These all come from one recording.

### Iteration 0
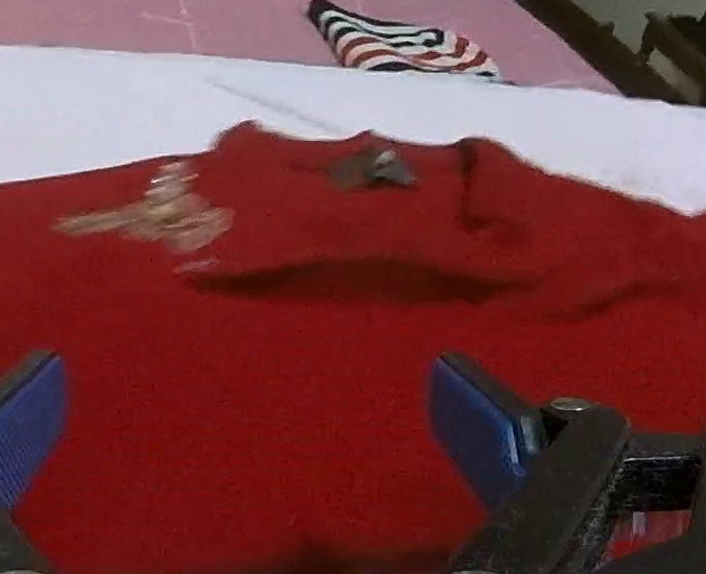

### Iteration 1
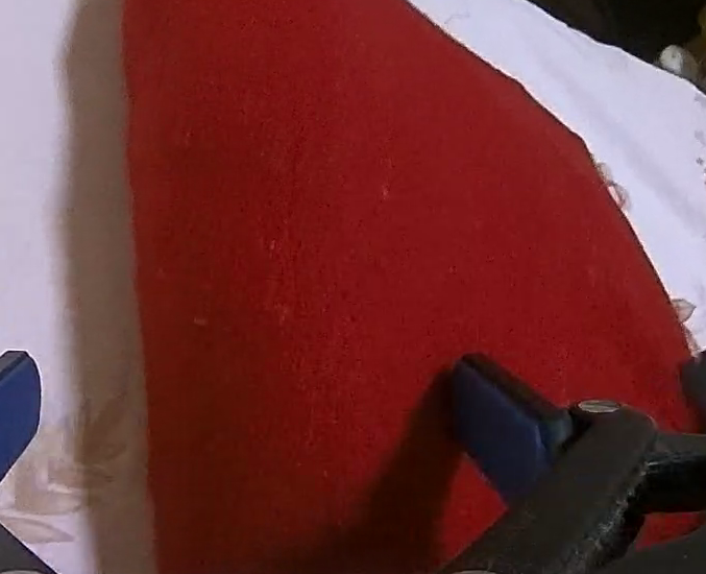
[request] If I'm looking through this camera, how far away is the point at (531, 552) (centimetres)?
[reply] 7.5 cm
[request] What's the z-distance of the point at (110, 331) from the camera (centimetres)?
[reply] 18.6 cm
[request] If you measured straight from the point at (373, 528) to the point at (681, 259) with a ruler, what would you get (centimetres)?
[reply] 40.4 cm
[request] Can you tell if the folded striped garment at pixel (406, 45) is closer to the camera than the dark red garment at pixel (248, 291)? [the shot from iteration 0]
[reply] nope
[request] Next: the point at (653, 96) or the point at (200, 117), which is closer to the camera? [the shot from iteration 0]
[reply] the point at (200, 117)
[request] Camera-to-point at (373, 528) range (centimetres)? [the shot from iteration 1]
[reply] 13.8 cm
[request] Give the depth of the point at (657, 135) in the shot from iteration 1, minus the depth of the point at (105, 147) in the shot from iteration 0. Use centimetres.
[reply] 23.1 cm
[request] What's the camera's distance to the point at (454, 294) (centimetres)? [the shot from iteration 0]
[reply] 28.9 cm
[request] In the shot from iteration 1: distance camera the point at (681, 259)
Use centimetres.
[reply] 47.9 cm
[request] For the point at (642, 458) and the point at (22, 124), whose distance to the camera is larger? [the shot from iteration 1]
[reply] the point at (22, 124)
